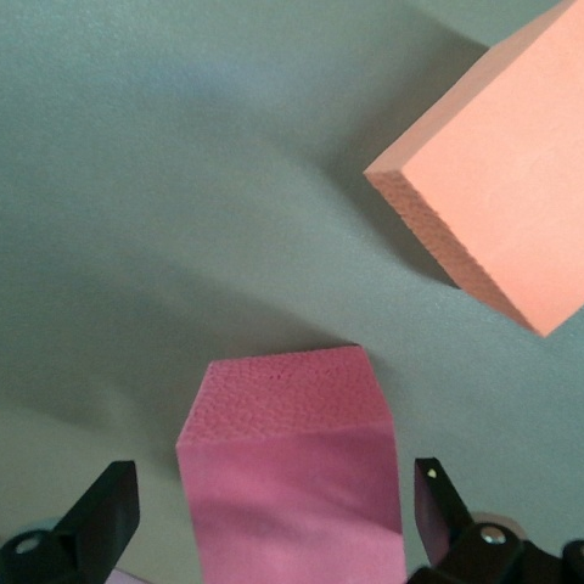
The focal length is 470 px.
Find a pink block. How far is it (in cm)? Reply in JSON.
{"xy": [287, 459], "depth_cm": 12.7}
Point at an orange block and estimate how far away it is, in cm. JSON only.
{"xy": [546, 170], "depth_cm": 11.4}
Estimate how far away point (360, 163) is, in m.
0.17
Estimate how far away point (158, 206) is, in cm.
17.1
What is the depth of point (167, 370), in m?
0.18
